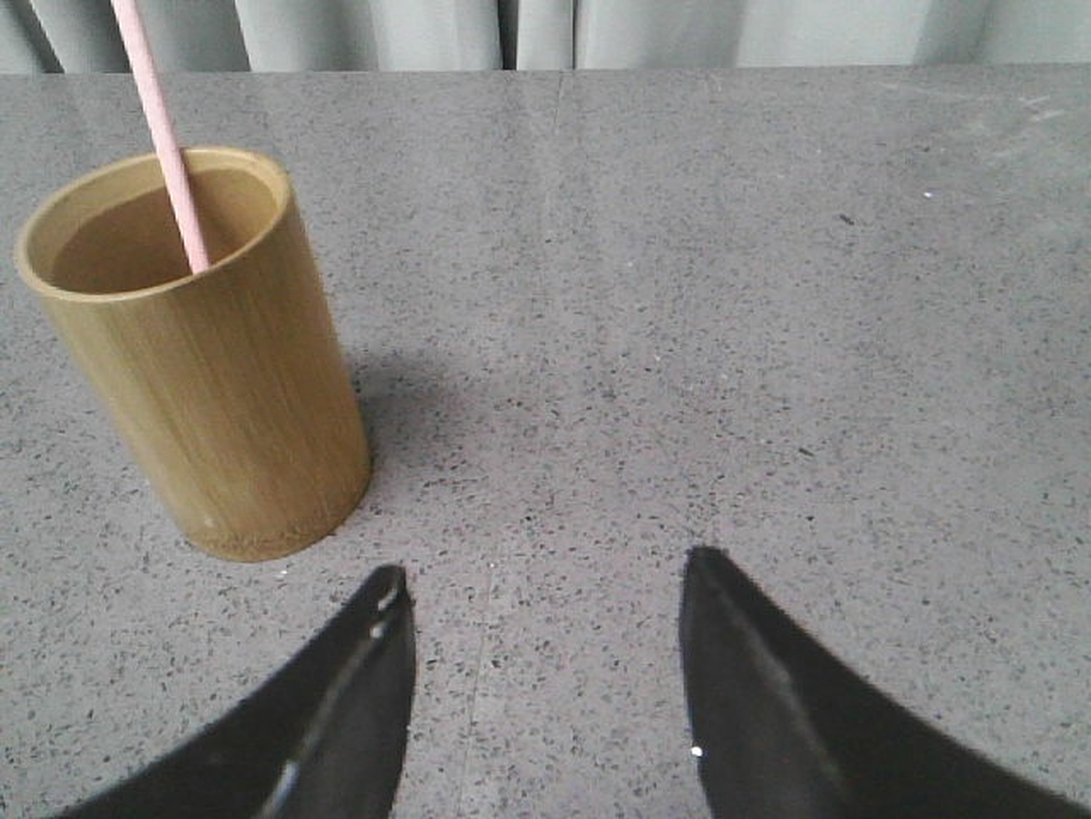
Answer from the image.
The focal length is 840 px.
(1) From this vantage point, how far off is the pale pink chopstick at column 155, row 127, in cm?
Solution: 26.7
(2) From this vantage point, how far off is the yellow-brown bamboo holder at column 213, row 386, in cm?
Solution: 25.2
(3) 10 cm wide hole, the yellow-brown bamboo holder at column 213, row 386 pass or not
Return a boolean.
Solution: true
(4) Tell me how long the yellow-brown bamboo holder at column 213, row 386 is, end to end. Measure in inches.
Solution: 5.8
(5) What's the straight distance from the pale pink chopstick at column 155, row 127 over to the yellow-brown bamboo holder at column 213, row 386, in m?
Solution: 0.086
